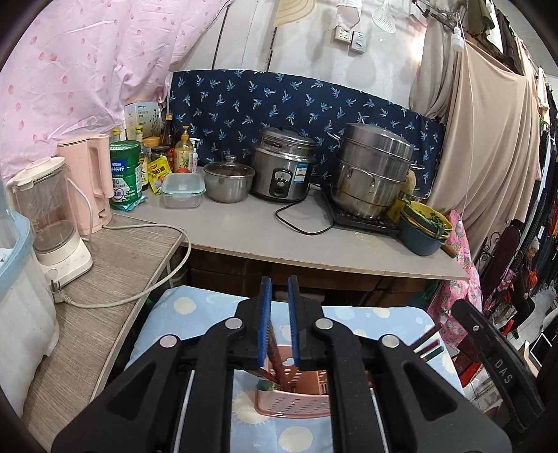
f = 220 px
(1) Which is closer to the camera if you compare the wood-grain side table at (105, 279) and the navy palm-print cloth at (296, 101)?
Solution: wood-grain side table
(2) The pale wall at (307, 52) vs the grey bench at (265, 230): how much deeper into the scene is the first in centimeters? Number only.
Solution: 18.4
(3) Let me know the depth of the point at (161, 66). Give it in centimeters. Number only.
Solution: 62.1
(4) Need depth of the point at (462, 252) from the camera. Give it in centimeters. Number only.
Solution: 75.2
(5) Measure the grey bench at (265, 230) to the wood-grain side table at (105, 279), straight line. Give it in centimeters. Number only.
Solution: 45.5
